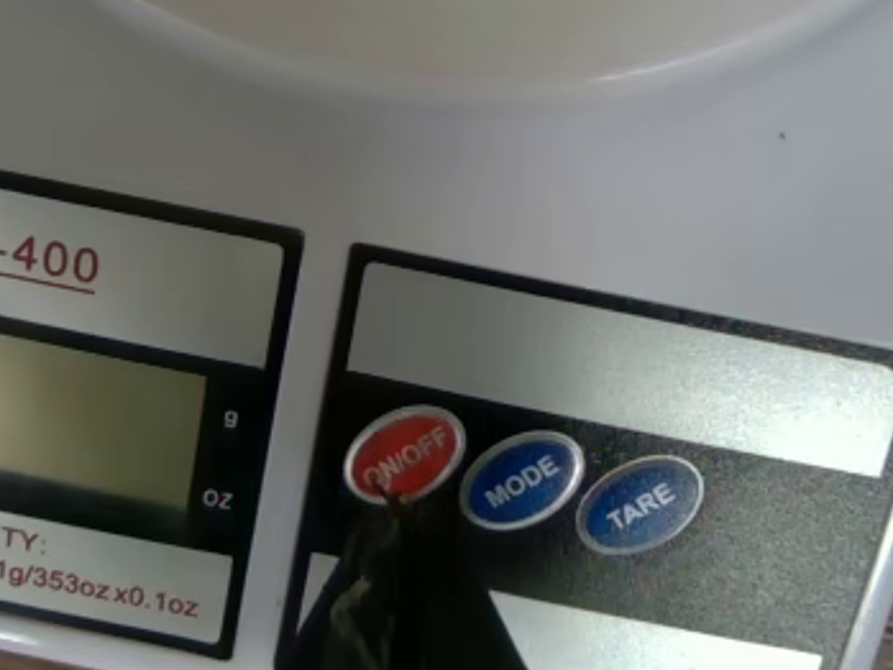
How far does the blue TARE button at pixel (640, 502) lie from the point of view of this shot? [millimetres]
Maybe 99 millimetres.

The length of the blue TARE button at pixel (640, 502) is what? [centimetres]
It's about 1.6 centimetres long.

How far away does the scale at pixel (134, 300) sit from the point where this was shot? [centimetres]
The camera is 9.8 centimetres from the scale at pixel (134, 300).

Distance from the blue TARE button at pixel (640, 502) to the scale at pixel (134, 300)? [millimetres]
65 millimetres or so.

